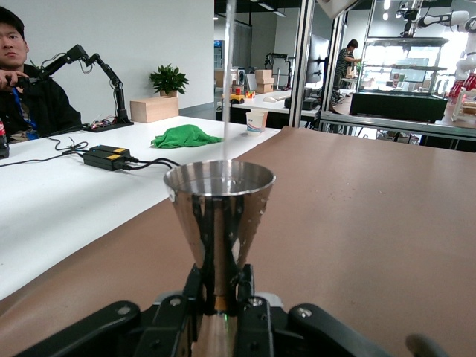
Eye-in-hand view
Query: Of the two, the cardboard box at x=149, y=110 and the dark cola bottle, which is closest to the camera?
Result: dark cola bottle
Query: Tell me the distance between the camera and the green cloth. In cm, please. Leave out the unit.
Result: 98.2
